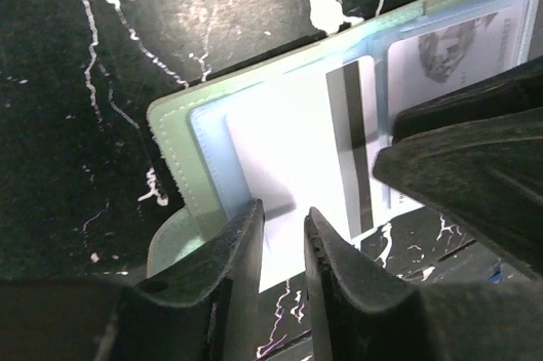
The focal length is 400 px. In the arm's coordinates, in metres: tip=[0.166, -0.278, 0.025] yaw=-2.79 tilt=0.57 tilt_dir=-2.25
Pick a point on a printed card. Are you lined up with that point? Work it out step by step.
Printed card: pixel (458, 51)
Spot straight below the gripper: (276, 206)
Offset right in the picture: about 0.075 m
Offset up in the picture: about 0.050 m
Picture right, in the arm's axes = (cos(yaw), sin(yaw)) = (cos(-2.79), sin(-2.79)) = (-0.939, -0.344)
Picture up, in the arm's axes = (-sin(yaw), cos(yaw)) = (0.344, -0.939)
Move = offset right * picture right + offset up * picture up = 0.075 * (-0.939, -0.344) + 0.050 * (0.344, -0.939) = (-0.053, -0.073) m
Goal = tip + move = (0.166, -0.278) + (-0.053, -0.073) = (0.113, -0.351) m
Distance to move = sqrt((-0.053)^2 + (-0.073)^2) = 0.090 m
Lined up (within 0.02 m)? 0.090 >= 0.02, so no
